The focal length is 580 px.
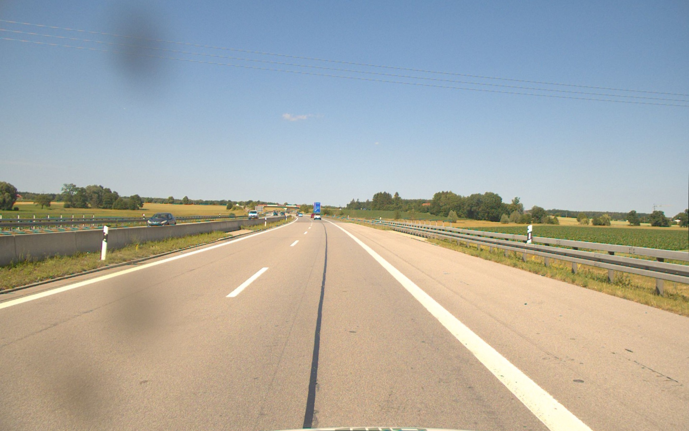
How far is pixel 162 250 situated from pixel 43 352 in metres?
16.9

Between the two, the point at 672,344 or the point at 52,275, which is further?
the point at 52,275

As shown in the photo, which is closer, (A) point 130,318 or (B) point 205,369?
(B) point 205,369

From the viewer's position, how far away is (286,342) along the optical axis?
276 inches

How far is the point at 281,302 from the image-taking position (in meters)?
10.1

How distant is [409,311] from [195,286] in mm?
5260

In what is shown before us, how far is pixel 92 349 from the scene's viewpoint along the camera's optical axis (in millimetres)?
6664

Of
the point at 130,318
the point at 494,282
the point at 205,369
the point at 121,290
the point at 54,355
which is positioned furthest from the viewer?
the point at 494,282

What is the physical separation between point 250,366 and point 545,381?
2898 millimetres

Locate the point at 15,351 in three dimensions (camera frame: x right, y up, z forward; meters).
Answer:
(-3.78, -1.49, 6.54)

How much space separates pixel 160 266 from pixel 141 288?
17.4 feet

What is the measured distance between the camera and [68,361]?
614cm

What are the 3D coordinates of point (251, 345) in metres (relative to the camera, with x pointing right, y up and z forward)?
(-1.17, -1.50, 6.84)

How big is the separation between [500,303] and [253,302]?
14.3ft

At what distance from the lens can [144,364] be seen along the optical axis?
589 centimetres

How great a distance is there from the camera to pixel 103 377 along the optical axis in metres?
5.47

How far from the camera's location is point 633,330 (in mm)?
7800

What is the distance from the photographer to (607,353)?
21.4ft

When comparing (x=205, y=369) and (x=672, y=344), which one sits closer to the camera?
(x=205, y=369)

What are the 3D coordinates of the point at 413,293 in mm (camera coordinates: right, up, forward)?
(1243, -1527, 11366)

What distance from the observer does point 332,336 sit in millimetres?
7332

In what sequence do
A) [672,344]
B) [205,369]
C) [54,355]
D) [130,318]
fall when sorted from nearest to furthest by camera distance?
1. [205,369]
2. [54,355]
3. [672,344]
4. [130,318]

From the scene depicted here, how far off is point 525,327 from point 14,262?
12.3 metres
